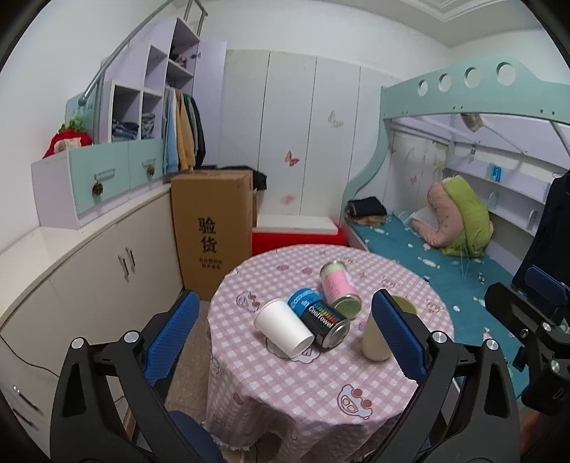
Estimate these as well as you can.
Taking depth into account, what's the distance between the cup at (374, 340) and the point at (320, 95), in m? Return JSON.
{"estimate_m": 1.81}

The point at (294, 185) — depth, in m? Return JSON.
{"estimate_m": 1.85}

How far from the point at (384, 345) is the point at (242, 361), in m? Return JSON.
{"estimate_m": 0.23}

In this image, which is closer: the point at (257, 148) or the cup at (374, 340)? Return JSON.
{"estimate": "cup at (374, 340)"}

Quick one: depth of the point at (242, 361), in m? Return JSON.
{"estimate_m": 0.30}

